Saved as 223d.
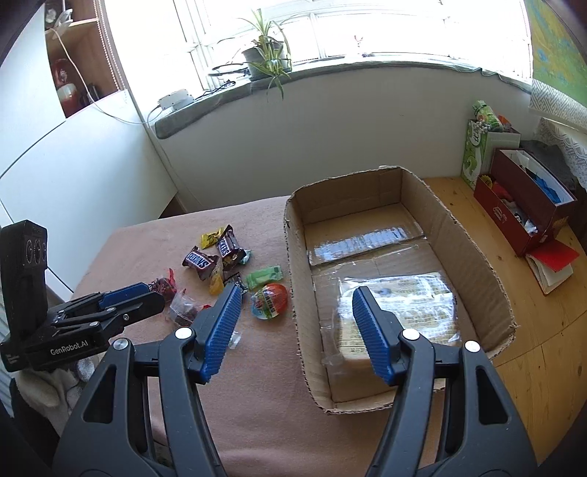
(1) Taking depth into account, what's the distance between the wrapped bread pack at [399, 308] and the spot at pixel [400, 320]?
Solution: 1.3cm.
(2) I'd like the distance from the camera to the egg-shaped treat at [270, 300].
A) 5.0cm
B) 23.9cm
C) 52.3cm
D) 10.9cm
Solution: B
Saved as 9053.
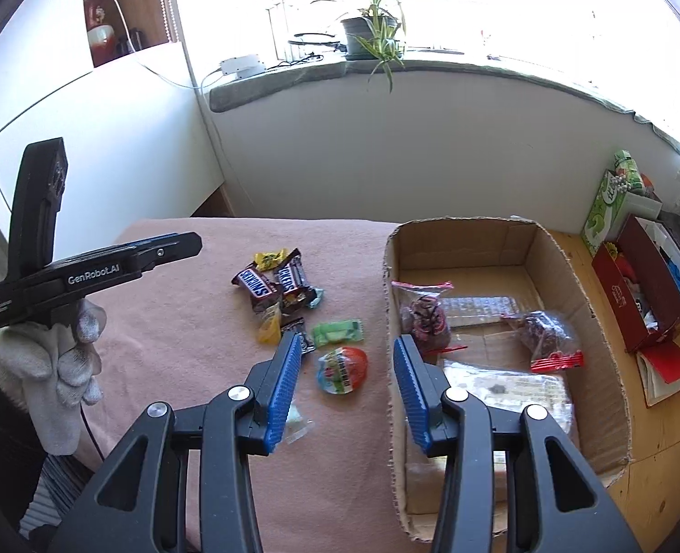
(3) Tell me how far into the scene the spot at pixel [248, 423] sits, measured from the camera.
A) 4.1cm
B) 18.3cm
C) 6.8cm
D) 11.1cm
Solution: C
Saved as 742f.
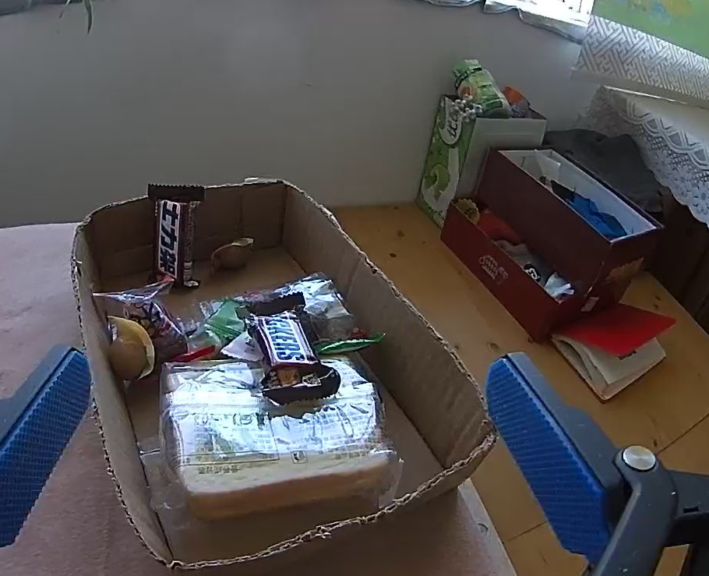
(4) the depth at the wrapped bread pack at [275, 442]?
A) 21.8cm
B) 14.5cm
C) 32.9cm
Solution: A
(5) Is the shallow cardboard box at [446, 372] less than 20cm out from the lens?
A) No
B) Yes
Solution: A
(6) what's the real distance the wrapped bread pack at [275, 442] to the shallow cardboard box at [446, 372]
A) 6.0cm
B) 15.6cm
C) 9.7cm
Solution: C
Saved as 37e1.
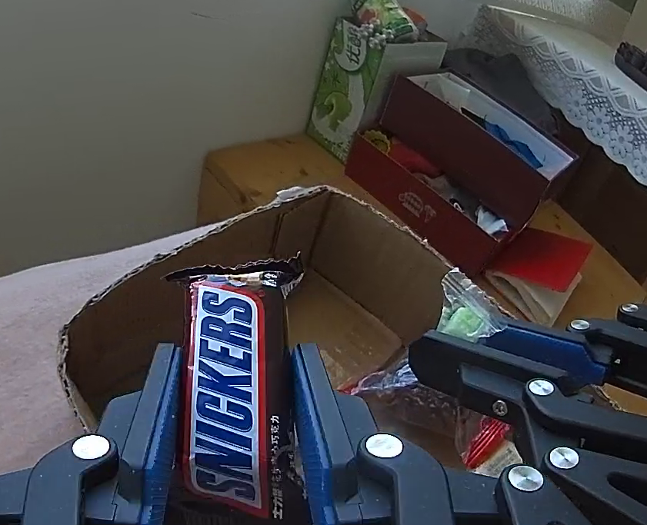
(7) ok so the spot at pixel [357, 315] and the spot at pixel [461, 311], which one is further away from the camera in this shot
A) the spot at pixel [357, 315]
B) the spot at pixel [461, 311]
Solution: A
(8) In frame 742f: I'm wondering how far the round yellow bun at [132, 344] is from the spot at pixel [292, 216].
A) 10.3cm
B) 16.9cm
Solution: B
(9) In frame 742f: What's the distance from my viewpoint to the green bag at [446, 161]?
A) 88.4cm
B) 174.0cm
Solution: A
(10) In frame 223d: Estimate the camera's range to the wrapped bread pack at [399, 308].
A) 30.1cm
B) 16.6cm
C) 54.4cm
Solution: B
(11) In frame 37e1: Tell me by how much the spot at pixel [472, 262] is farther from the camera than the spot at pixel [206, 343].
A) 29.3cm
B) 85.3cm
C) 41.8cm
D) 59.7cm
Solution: D
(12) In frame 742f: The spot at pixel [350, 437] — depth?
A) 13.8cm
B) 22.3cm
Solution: B
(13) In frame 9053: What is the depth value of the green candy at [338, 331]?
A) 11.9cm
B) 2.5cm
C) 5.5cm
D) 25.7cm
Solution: D
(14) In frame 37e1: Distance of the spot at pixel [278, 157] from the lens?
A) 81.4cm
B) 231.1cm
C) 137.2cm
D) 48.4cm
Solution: A
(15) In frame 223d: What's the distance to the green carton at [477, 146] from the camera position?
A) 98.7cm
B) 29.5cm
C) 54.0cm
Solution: C
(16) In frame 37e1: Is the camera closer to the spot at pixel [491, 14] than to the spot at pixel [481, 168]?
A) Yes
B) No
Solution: B
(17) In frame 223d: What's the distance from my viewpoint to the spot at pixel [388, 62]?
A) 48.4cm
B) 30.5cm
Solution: A
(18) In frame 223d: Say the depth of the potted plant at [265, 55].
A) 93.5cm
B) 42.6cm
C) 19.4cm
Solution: B
